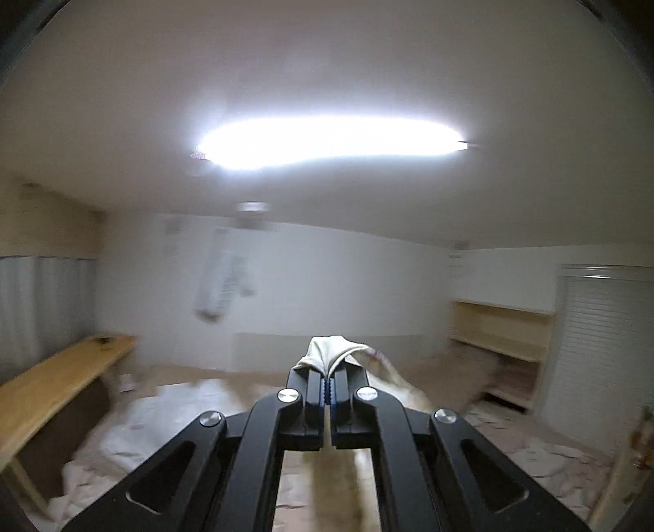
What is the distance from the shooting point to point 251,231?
121.9 centimetres

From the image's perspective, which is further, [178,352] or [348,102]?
[178,352]

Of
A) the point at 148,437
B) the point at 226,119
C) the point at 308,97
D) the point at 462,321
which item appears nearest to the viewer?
the point at 308,97

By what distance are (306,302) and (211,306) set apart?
495mm

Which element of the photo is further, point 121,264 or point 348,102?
point 121,264

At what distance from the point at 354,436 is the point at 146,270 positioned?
1.364 metres

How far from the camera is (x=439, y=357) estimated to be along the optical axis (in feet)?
5.097

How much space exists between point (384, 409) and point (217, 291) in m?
1.146

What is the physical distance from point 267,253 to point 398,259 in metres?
0.773

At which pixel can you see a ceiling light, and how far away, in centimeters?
[327, 141], 44.1 centimeters

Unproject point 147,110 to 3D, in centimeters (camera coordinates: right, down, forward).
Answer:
(-31.2, -29.9, 28.2)

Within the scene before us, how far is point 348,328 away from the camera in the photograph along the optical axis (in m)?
1.412

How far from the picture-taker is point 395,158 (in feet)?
1.594

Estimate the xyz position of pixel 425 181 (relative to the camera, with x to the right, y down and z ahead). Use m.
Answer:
(0.262, -0.255, 0.579)

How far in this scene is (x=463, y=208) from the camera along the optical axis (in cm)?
72.1

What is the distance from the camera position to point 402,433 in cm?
6.2

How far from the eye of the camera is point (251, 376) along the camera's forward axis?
112.6 cm

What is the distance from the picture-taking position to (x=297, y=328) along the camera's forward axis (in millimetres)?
1325

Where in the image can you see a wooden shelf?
[61, 381]
